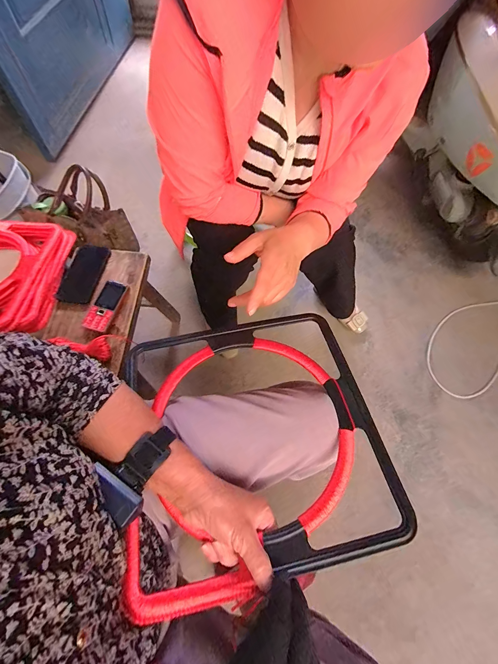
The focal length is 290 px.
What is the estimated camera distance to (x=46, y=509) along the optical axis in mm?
210

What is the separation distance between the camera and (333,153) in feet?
1.577

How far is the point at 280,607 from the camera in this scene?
27.4cm

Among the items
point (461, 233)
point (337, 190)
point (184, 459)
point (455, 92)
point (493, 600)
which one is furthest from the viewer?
point (461, 233)

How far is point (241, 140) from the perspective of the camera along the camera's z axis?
0.443 metres

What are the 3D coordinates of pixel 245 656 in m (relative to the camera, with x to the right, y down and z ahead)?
(-0.003, 0.297, 0.264)

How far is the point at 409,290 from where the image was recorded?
3.616ft

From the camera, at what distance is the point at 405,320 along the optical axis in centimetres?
102.5

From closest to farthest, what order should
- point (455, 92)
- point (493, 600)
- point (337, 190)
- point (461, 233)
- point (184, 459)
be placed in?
point (184, 459) < point (337, 190) < point (493, 600) < point (455, 92) < point (461, 233)

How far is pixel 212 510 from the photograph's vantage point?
0.992 feet

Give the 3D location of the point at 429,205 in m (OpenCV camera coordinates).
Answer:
(0.738, -0.519, 1.183)

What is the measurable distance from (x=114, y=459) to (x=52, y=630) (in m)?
0.138

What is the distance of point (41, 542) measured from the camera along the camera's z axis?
202 millimetres

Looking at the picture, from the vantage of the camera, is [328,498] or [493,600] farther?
[493,600]

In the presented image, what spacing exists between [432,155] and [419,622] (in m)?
1.434

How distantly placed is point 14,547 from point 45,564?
0.098 ft

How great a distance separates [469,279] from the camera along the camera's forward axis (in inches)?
43.84

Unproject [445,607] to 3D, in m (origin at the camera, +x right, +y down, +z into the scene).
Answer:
(0.458, 0.644, 0.675)

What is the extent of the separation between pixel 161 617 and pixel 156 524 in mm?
89

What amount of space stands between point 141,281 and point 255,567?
61.0 cm

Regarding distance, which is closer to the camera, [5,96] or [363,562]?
[363,562]

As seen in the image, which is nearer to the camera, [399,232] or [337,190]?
[337,190]

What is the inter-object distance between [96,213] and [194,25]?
0.700m
